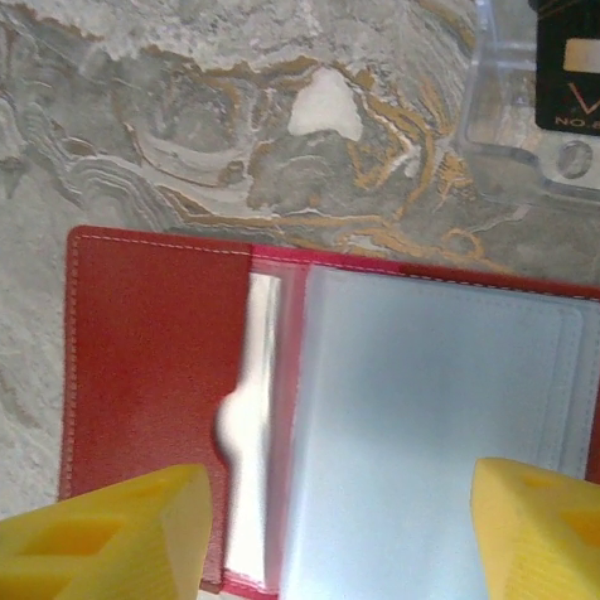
<question>Is the separation between the pockets at 340,525 and the tool tip below 2.8 cm? (Y/N)</question>
<answer>N</answer>
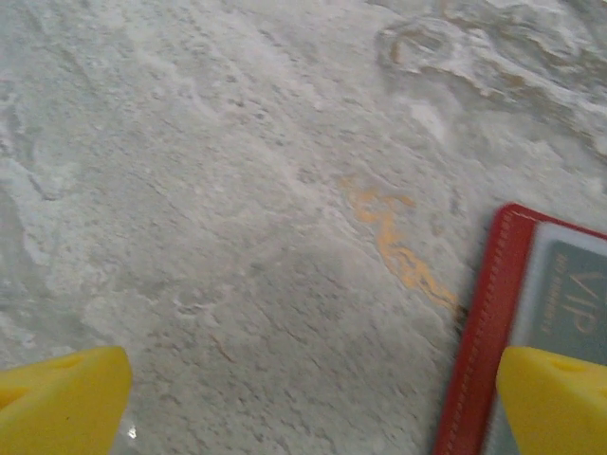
<question>Is the separation between the grey card marked VIP at 569,303 and the tool tip below 3.8 cm? (Y/N)</question>
<answer>N</answer>
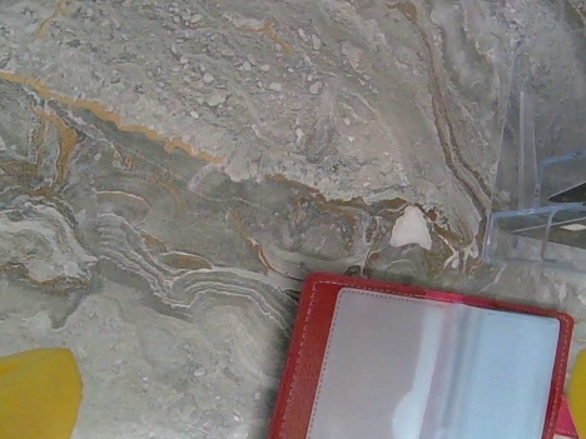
<question>Is the separation between the open card holder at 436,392 and the tool tip below 8 cm? (Y/N)</question>
<answer>N</answer>
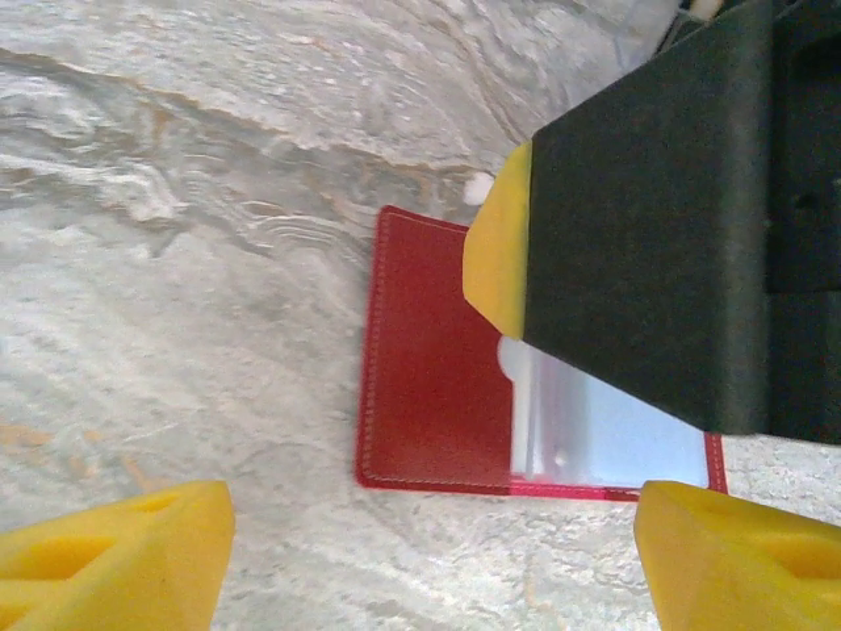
<question>Is the separation between the red wallet at 434,381 and the tool tip below 5 cm? (Y/N)</question>
<answer>N</answer>
